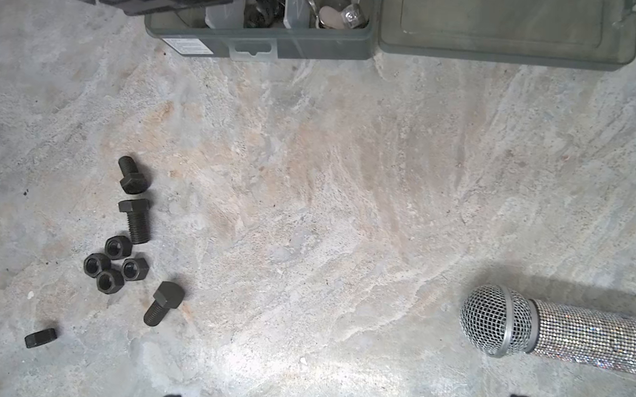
[request] Of the surface at <56, 347> and the surface at <421, 161>, which has the smaller depth? Reply in plain English.
[reply] In the depth comparison of the surface at <56, 347> and the surface at <421, 161>, the closer one is the surface at <421, 161>.
[request] Say whether the surface at <449, 369> is located less than 50 cm from the camera that shot this. Write 1 for yes and 0 for no.
[reply] 1
[request] From the surface at <449, 369>, how far is the surface at <329, 68>? (Unit: centimetres) Reply in plain English.
[reply] A straight line from the surface at <449, 369> to the surface at <329, 68> would be 27.7 cm long.
[request] Which is further off, the surface at <215, 300> or the surface at <493, 340>? Reply in plain English.
[reply] Between the surface at <493, 340> and the surface at <215, 300>, the one that lies farther from the camera is the surface at <215, 300>.
